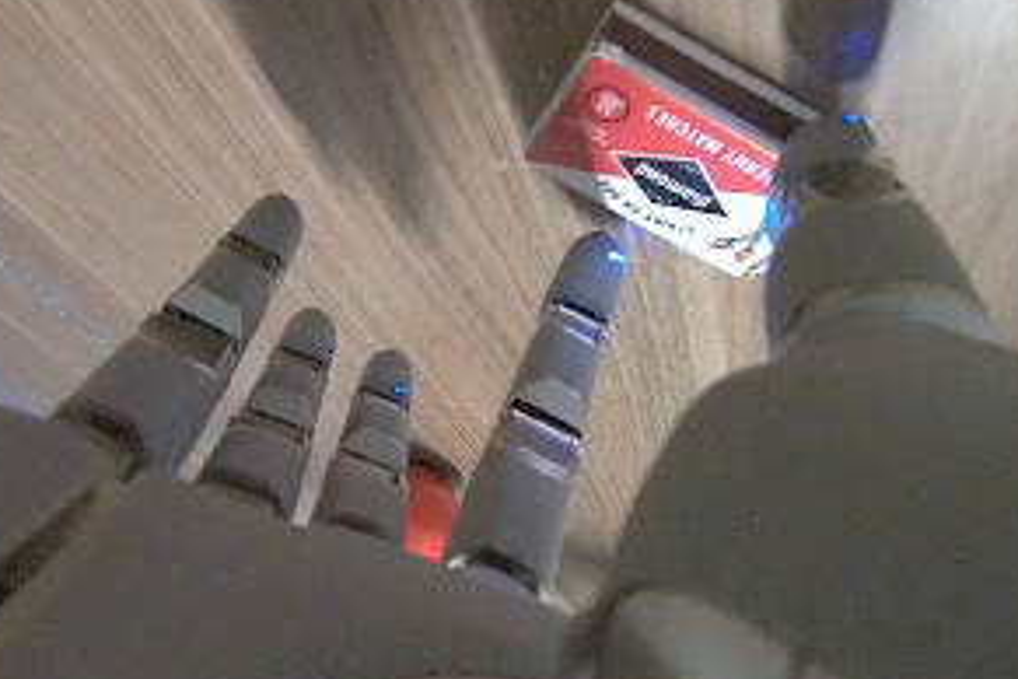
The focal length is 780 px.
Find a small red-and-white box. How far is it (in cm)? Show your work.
Location: (662, 131)
Edges: (635, 221), (727, 60)
Size in the image = √((727 − 635)² + (221 − 60)²) = 185 px
Actual size ≈ 3.5 cm
Depth = focal length × actual size ÷ size in the image = 780 × 3.5 ÷ 185 = 14.8 cm
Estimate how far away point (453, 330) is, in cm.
27.3
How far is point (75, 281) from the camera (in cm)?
39.2
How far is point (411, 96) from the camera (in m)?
0.181
